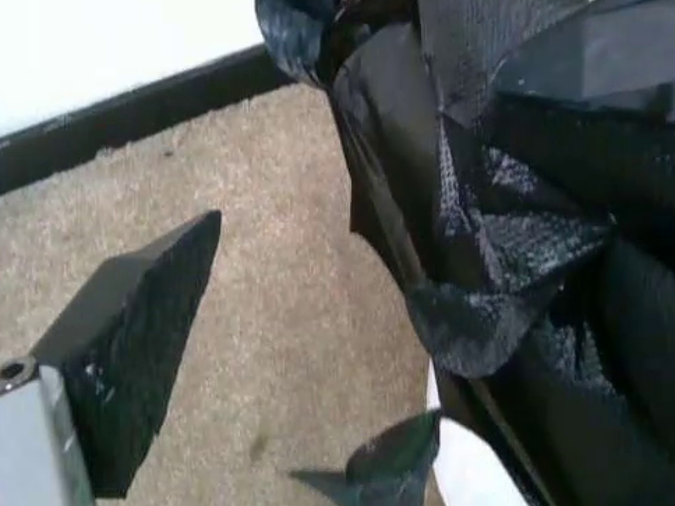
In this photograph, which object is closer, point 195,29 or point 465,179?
point 465,179

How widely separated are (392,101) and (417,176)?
0.077 feet

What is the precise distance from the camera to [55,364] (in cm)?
7.6

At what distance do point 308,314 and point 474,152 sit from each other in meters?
0.351

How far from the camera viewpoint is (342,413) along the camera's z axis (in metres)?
0.408

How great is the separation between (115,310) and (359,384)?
349 mm

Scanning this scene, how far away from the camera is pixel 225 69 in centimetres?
52.8

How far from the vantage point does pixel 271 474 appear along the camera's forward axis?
390 millimetres

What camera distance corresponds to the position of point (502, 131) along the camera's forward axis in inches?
4.02

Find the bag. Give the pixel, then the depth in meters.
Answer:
[502, 225], 0.106 meters

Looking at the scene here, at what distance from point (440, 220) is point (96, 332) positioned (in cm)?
8.0

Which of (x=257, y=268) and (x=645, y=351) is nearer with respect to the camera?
(x=645, y=351)

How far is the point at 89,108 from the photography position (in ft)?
1.646

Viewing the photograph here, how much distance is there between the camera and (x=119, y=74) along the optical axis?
490mm

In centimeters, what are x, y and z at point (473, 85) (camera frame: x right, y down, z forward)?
(3.3, -3.1, 10.8)

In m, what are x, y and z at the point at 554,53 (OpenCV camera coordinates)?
(0.043, -0.029, 0.085)

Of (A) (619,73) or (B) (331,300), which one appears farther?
(B) (331,300)

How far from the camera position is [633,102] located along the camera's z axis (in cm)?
7.1
